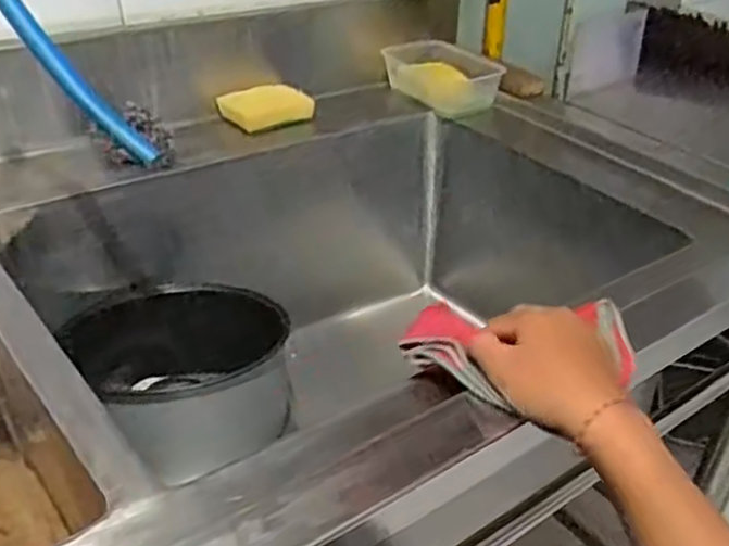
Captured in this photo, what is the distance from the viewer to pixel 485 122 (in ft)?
3.56

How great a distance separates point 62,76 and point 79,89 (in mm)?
16

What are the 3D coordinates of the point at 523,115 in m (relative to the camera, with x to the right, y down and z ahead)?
(0.224, -0.220, 1.082)

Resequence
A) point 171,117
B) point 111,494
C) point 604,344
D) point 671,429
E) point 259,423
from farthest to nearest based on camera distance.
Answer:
point 671,429
point 171,117
point 259,423
point 604,344
point 111,494

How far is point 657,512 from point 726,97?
3.371 feet

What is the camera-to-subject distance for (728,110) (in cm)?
128.9

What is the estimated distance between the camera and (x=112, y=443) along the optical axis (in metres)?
0.54

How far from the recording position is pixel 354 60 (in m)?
1.18

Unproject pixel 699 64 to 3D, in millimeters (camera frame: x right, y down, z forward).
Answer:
(566, -353, 1276)

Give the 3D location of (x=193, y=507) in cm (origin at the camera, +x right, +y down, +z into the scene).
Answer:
(-10.4, 14.5, 48.0)

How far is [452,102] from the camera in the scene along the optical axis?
3.700ft

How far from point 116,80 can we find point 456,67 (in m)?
0.47

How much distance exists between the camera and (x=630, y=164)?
95.7cm

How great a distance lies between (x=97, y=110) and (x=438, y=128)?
537mm

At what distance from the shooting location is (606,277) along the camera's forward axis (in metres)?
1.06

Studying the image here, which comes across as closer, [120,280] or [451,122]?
[120,280]

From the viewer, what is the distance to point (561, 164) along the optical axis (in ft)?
3.41

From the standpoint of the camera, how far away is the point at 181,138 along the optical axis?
105.3 centimetres

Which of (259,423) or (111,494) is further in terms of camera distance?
(259,423)

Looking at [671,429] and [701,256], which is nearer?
[701,256]

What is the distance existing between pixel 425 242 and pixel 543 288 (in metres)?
0.20

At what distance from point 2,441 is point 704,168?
0.92 m

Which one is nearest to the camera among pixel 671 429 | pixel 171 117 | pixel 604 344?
pixel 604 344
